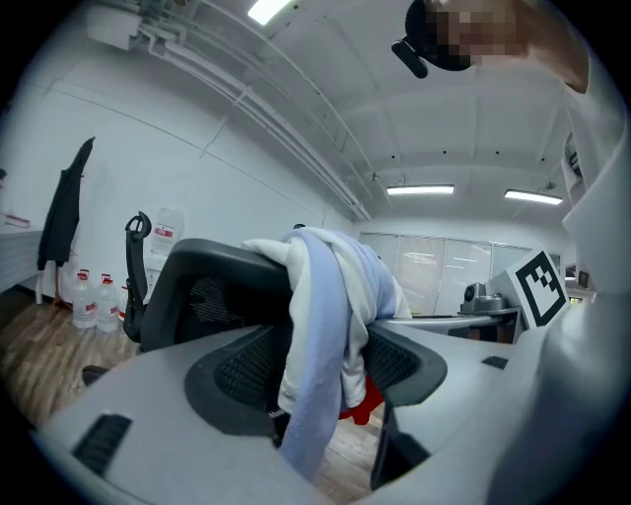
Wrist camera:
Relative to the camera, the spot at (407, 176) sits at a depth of 2837 mm.
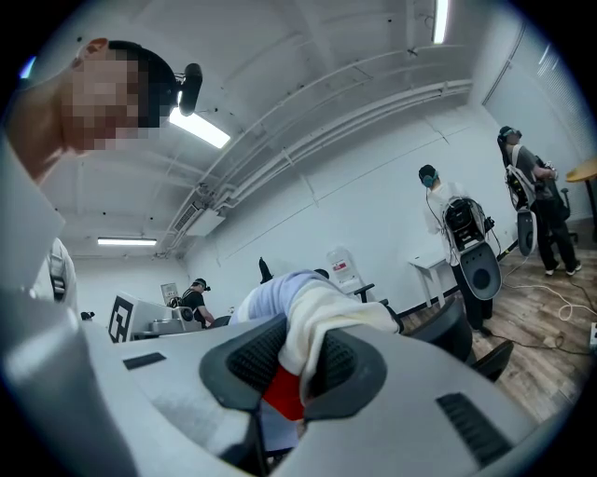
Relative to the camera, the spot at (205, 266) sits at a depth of 3208 mm.
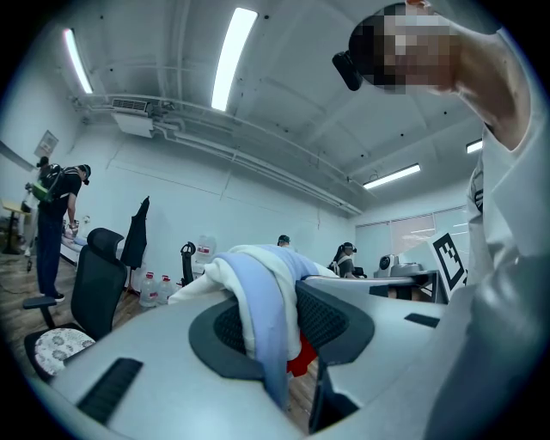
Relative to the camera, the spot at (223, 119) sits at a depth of 2026 mm.
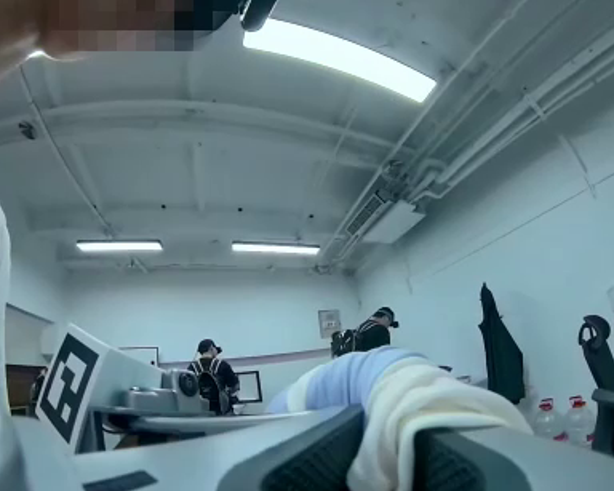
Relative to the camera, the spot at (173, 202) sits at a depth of 3253 mm.
